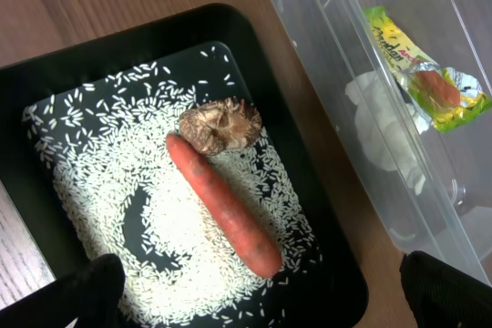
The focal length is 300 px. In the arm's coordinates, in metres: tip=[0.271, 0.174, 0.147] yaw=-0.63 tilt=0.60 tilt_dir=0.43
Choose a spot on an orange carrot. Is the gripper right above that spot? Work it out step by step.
Orange carrot: pixel (256, 249)
Spot straight below the gripper: (202, 216)
Error right in the picture ~ 0.037 m
Error up in the picture ~ -0.024 m
Picture right, in the arm's axes = (cos(yaw), sin(yaw)) = (cos(-0.63), sin(-0.63)) = (0.808, -0.589)
Picture up, in the arm's axes = (-sin(yaw), cos(yaw)) = (0.589, 0.808)
Move = error right * picture right + error up * picture up = 0.037 * (0.808, -0.589) + (-0.024) * (0.589, 0.808) = (0.016, -0.041) m
Goal = tip + move = (0.271, 0.174) + (0.016, -0.041) = (0.287, 0.133) m
Length of the move = sqrt(0.016**2 + (-0.041)**2) = 0.044 m
Lined up (within 0.02 m)? 0.044 >= 0.02, so no
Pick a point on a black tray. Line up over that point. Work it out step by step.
Black tray: pixel (49, 74)
Spot straight below the gripper: (202, 216)
Error right in the picture ~ -0.105 m
Error up in the picture ~ 0.098 m
Picture right, in the arm's axes = (cos(yaw), sin(yaw)) = (cos(-0.63), sin(-0.63)) = (0.808, -0.589)
Picture up, in the arm's axes = (-sin(yaw), cos(yaw)) = (0.589, 0.808)
Move = error right * picture right + error up * picture up = -0.105 * (0.808, -0.589) + 0.098 * (0.589, 0.808) = (-0.027, 0.141) m
Goal = tip + move = (0.271, 0.174) + (-0.027, 0.141) = (0.244, 0.315) m
Length of the move = sqrt((-0.027)**2 + 0.141**2) = 0.144 m
Lined up to begin with (within 0.02 m)? 0.144 >= 0.02, so no
